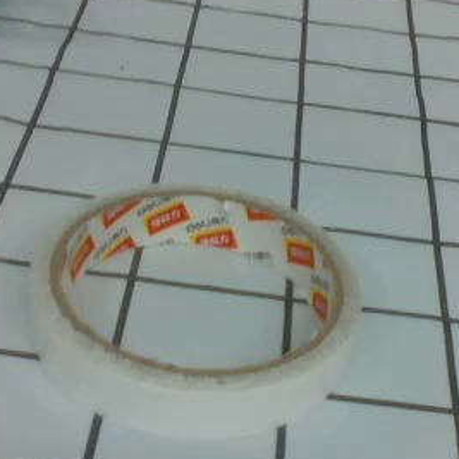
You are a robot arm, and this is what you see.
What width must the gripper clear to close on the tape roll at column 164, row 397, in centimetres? 9.6 centimetres
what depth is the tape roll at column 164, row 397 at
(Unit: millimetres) 282 millimetres
